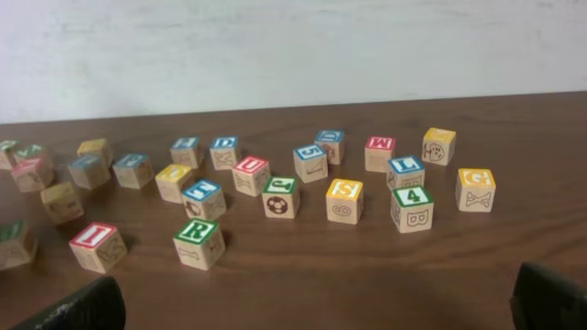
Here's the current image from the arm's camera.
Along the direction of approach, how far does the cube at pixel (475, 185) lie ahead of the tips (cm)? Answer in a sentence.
Projected onto the approach axis, the distance from the fingertips to the cube at pixel (475, 185) comes to 24.6cm.
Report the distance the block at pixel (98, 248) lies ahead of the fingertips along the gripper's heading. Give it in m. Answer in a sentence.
For the fingertips to be even with the block at pixel (98, 248), the arm must advance 0.195m.
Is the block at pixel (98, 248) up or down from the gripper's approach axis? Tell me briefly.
It's down.
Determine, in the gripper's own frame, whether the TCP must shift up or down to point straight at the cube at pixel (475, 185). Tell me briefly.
You'd move down.
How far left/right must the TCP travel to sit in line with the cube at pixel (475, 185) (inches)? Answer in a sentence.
The off-center distance of the cube at pixel (475, 185) from the gripper centerline is 6.0in to the right.
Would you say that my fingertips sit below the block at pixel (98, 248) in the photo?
Yes.
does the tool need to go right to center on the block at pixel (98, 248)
no
